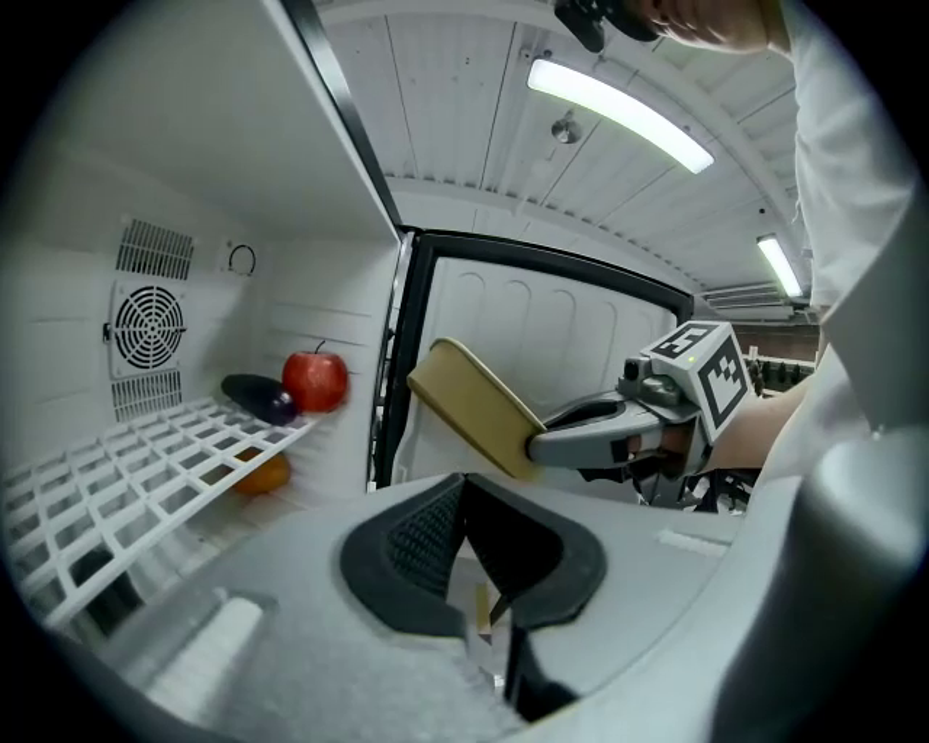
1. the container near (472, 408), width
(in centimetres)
Around 5 centimetres across.
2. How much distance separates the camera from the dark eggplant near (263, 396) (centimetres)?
Around 17 centimetres.
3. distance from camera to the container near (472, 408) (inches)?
Depth: 7 inches.
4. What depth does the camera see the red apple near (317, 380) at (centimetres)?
Estimated at 21 centimetres.
